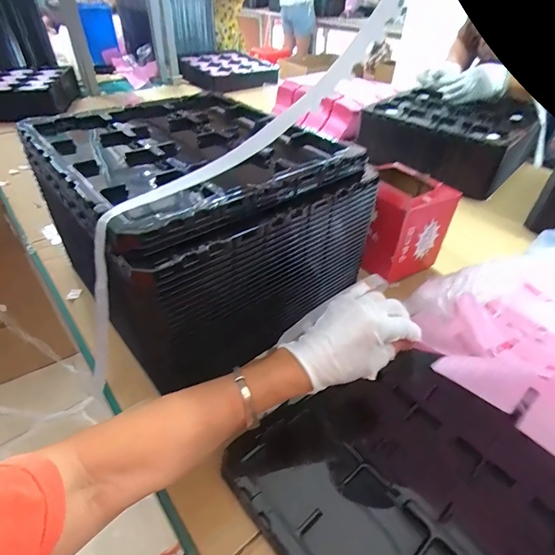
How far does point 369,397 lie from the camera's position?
1.558ft

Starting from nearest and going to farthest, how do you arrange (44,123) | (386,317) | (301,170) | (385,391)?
(386,317), (301,170), (385,391), (44,123)

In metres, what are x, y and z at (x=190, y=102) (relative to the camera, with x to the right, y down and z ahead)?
(-0.148, -0.296, 0.619)

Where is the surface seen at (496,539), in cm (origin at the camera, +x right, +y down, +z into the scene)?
(23.7, 28.4, 39.5)

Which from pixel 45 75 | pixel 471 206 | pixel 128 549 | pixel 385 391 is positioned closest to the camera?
pixel 385 391

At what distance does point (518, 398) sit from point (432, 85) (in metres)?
0.977

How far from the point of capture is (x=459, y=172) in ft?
2.736

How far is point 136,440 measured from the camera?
0.978ft

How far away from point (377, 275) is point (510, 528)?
0.342m

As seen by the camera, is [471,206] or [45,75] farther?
[45,75]

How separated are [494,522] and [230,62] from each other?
5.365ft

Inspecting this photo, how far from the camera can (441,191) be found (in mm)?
582

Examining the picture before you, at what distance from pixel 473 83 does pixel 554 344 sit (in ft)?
2.436

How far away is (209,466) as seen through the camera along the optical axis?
1.239ft

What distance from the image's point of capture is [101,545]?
941mm

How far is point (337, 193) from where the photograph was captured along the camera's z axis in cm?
43.3

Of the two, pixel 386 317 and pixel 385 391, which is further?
pixel 385 391

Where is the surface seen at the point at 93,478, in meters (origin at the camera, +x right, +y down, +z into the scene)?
(-0.143, 0.155, 0.283)

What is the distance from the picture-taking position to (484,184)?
0.824 meters

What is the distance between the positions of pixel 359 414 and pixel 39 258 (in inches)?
23.89

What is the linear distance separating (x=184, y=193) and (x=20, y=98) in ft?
4.128

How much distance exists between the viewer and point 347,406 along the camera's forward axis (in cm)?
47.8

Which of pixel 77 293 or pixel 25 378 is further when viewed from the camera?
pixel 25 378
